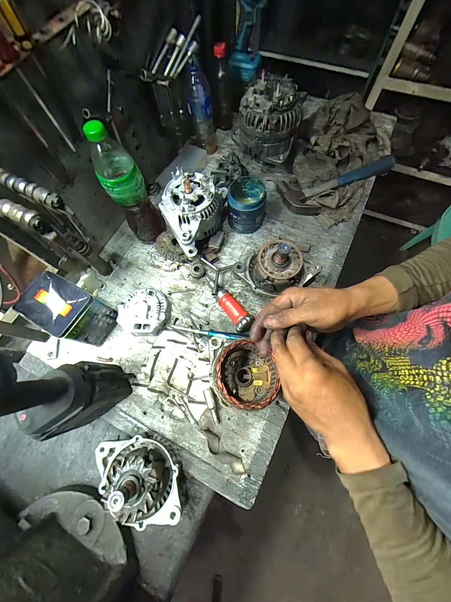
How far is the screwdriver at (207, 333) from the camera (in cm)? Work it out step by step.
Edge pixels: (165, 328), (248, 338)
True size parallel to the image plane ≈ 18.5 cm
Apparent size = sqrt((248 - 165)^2 + (338 - 328)^2) = 84 px
Focal length ≈ 220 px
Depth = focal length * true size / apparent size = 220 * 18.5 / 84 = 48.5 cm
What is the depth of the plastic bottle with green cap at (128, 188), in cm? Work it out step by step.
Edge pixels: (83, 123), (159, 235)
True size parallel to the image plane ≈ 28.7 cm
Apparent size = sqrt((159 - 83)^2 + (235 - 123)^2) = 135 px
Depth = focal length * true size / apparent size = 220 * 28.7 / 135 = 46.8 cm
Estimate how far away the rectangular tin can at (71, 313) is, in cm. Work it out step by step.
Edge pixels: (25, 289), (108, 337)
True size parallel to the image plane ≈ 20.1 cm
Apparent size = sqrt((108 - 25)^2 + (337 - 289)^2) = 96 px
Depth = focal length * true size / apparent size = 220 * 20.1 / 96 = 46.1 cm
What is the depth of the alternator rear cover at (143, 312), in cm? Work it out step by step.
Edge pixels: (117, 311), (170, 311)
True size parallel to the image plane ≈ 12.3 cm
Apparent size = 170 - 117 = 53 px
Depth = focal length * true size / apparent size = 220 * 12.3 / 53 = 51.1 cm
